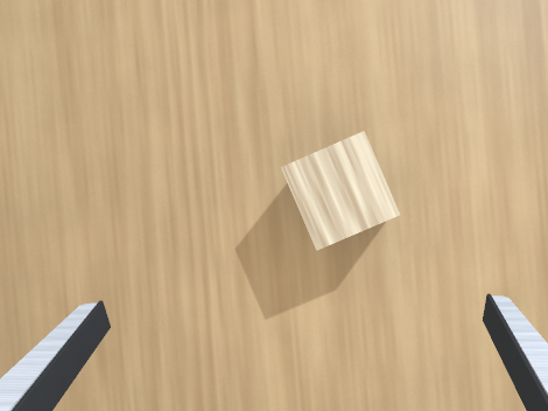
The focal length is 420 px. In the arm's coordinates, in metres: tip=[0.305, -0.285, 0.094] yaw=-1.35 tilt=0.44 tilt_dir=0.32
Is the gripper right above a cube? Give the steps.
Cube: pixel (341, 190)
Spot straight below the gripper: (322, 263)
Gap right in the image ~ 0.010 m
Gap up in the image ~ 0.032 m
Image right, in the arm's axes = (cos(yaw), sin(yaw)) = (cos(-1.35), sin(-1.35)) = (0.219, -0.976)
Image up, in the arm's axes = (-sin(yaw), cos(yaw)) = (0.976, 0.219)
Move = gap right * image right + gap up * image up = 0.010 * (0.219, -0.976) + 0.032 * (0.976, 0.219) = (0.033, -0.003) m
Goal = tip + move = (0.305, -0.285) + (0.033, -0.003) = (0.338, -0.288) m
Distance to move = sqrt(0.033**2 + (-0.003)**2) = 0.033 m
Lined up (within 0.02 m)? 0.033 >= 0.02, so no
